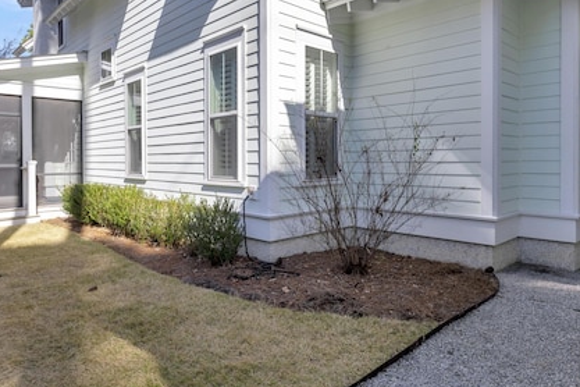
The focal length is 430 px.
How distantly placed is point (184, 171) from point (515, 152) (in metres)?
4.79

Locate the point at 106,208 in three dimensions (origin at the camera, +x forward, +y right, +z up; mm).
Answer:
(7977, -3454, -262)

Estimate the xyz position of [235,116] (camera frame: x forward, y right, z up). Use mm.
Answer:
(5825, -756, 1071)

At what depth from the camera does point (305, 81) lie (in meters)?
5.70

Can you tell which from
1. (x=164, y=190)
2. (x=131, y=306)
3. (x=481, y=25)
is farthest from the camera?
(x=164, y=190)

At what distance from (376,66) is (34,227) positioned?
23.8 feet

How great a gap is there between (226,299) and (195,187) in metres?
2.75

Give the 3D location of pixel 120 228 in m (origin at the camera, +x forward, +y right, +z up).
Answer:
(7.73, -3.08, -0.63)

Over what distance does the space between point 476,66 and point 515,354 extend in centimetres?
329

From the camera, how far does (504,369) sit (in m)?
3.02

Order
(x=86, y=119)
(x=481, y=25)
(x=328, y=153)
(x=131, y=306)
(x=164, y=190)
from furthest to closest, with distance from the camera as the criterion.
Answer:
(x=86, y=119) → (x=164, y=190) → (x=328, y=153) → (x=481, y=25) → (x=131, y=306)

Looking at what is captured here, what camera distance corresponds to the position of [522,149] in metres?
5.54

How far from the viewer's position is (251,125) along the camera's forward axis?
218 inches

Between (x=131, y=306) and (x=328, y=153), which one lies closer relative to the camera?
(x=131, y=306)

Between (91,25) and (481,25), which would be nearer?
(481,25)

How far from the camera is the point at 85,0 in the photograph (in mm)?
10168

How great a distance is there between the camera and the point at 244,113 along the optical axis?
18.5 feet

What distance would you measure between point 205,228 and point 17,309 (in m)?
2.17

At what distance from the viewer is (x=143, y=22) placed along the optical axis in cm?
785

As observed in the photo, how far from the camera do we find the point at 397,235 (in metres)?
6.00

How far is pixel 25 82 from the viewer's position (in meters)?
9.20

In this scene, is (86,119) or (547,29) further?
(86,119)

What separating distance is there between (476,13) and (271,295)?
4011 millimetres
